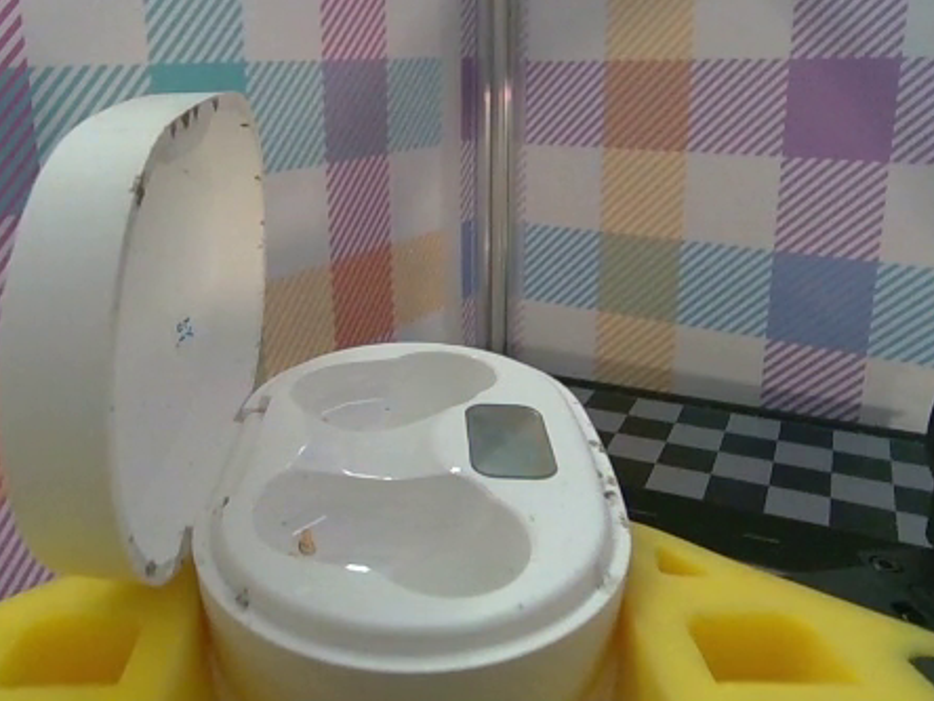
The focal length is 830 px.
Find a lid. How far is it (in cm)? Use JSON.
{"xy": [154, 441], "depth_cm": 8.1}
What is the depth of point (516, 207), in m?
0.928
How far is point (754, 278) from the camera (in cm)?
79.2
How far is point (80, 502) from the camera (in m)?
0.060
